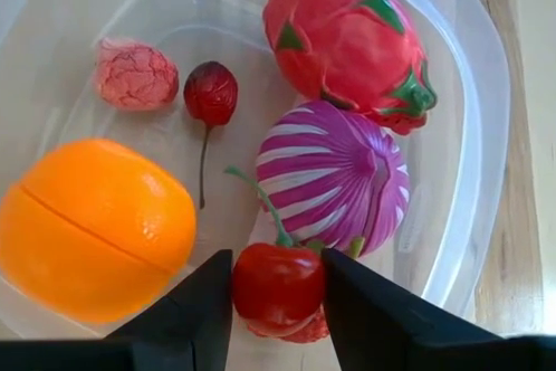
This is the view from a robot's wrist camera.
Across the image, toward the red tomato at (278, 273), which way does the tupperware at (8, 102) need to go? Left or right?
right
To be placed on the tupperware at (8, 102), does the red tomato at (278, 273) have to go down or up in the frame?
up
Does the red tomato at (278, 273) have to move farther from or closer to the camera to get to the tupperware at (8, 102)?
farther
